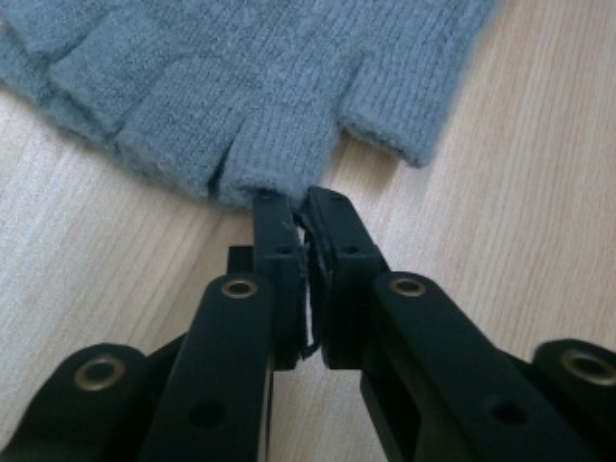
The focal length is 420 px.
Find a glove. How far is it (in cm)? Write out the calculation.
Pixel: (216, 89)
Endpoints: (35, 102), (451, 102)
Span in the image = 451 − 35 = 416 px
Physical span ≈ 10.8 cm
Distance from the camera = focal length × physical span / span in the image = 420 × 10.8 / 416 = 10.9 cm
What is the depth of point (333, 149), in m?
0.114
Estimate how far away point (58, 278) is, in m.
0.104
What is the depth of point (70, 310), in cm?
10.4
